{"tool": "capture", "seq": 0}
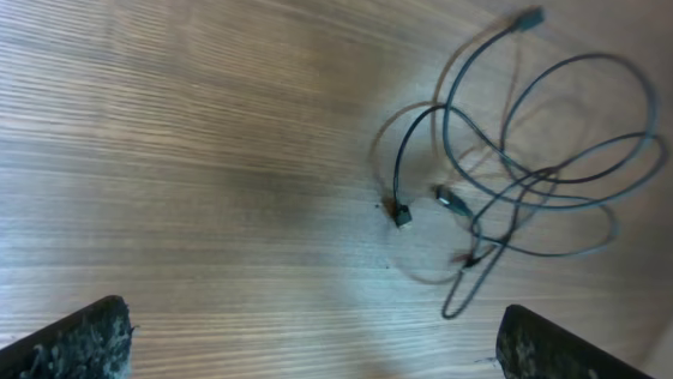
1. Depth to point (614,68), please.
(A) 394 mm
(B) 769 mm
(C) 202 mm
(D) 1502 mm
A
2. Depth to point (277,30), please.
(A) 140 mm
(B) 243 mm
B
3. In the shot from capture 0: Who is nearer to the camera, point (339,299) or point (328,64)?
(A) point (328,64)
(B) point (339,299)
A
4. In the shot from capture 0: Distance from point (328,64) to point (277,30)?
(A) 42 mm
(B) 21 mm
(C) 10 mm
A
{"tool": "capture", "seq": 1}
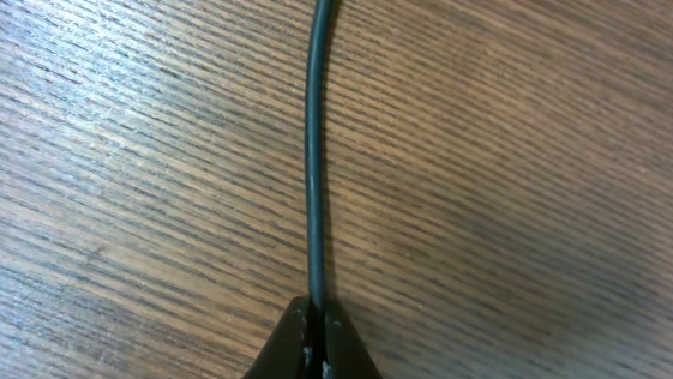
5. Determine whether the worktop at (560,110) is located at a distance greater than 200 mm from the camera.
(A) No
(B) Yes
A
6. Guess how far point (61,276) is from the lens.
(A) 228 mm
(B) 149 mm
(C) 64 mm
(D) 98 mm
D
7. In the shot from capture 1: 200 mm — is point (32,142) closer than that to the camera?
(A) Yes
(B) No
A
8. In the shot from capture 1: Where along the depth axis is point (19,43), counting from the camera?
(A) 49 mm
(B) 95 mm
B
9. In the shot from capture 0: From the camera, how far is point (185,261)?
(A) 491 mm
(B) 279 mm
B
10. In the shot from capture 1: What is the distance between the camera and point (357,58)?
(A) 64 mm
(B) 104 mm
B
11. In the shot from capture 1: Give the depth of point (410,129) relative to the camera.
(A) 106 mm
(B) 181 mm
A
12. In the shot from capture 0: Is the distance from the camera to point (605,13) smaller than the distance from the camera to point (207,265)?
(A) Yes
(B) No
B
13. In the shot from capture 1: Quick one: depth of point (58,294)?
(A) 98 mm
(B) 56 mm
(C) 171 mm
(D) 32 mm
A
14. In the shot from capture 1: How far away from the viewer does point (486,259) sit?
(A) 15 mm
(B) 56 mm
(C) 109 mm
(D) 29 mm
C
